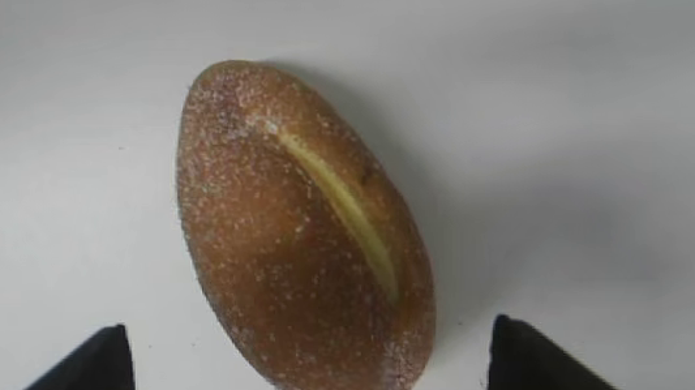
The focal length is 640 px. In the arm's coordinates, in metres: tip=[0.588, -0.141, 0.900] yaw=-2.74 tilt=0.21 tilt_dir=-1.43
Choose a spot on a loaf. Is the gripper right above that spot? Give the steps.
Loaf: at (304, 238)
Where the gripper would land: (297, 294)
Error right in the picture ≈ 0.002 m
Error up in the picture ≈ 0.014 m
Picture right, in the arm's axes = (cos(yaw), sin(yaw)) = (cos(-2.74), sin(-2.74)) = (-0.920, -0.391)
Picture up, in the arm's axes = (-sin(yaw), cos(yaw)) = (0.391, -0.920)
Move = error right × picture right + error up × picture up = 0.002 × (-0.920, -0.391) + 0.014 × (0.391, -0.920) = (0.004, -0.014) m
Goal = tip + move = (0.588, -0.141) + (0.004, -0.014) = (0.592, -0.155) m
Distance to move = √(0.004² + (-0.014)²) = 0.015 m
Lined up (within 0.02 m)? 0.015 < 0.02, so yes
